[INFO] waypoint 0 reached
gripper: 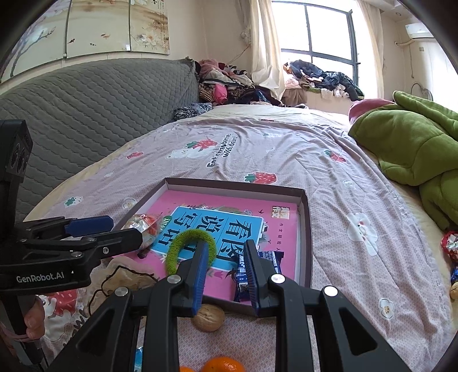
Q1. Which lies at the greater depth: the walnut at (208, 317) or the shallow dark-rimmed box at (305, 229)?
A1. The shallow dark-rimmed box

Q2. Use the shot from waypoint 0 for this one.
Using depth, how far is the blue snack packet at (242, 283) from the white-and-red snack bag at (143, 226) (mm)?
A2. 157 millimetres

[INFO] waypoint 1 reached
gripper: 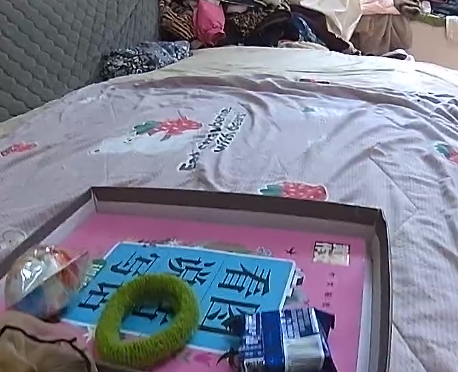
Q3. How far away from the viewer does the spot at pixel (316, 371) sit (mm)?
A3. 201 millimetres

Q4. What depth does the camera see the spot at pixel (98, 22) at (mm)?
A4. 1366 millimetres

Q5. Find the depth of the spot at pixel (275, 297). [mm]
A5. 297 millimetres

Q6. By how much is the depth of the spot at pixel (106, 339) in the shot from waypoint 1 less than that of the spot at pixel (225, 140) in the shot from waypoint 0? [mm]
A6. 365 millimetres

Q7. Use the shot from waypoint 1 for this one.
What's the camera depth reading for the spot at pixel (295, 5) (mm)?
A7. 2167 millimetres

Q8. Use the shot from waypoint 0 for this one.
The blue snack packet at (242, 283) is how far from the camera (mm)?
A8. 170 millimetres

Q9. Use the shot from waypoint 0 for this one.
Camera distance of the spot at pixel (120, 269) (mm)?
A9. 158 millimetres

